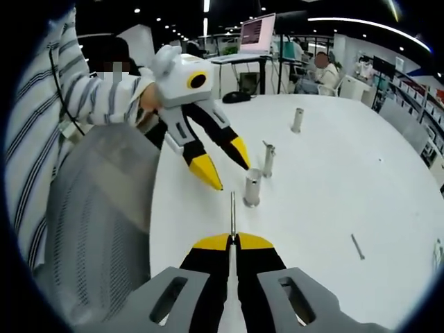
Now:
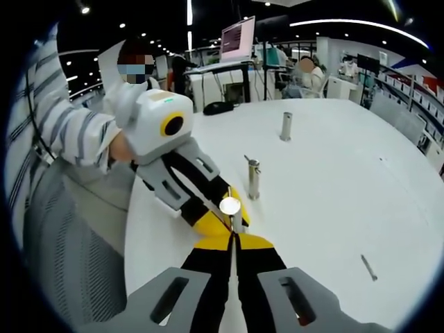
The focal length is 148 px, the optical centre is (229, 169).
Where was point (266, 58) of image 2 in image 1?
[283, 51]
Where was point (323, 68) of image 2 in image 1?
[339, 65]
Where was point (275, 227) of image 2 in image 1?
[282, 201]
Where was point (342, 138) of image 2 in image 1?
[347, 136]
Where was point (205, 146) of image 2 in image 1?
hidden
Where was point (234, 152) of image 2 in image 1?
[251, 138]
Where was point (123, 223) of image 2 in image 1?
[148, 194]
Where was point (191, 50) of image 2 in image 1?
[206, 36]
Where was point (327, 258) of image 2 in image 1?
[323, 232]
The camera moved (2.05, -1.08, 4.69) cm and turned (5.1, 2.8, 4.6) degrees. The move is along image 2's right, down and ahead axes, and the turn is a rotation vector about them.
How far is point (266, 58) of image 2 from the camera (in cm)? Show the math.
Same point in image 1: (283, 51)
Lens distortion: too large to triangulate
Estimated depth ≈ 135.3 cm
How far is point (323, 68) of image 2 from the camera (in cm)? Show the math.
Same point in image 1: (339, 65)
Lens distortion: too large to triangulate
Estimated depth ≈ 257.7 cm
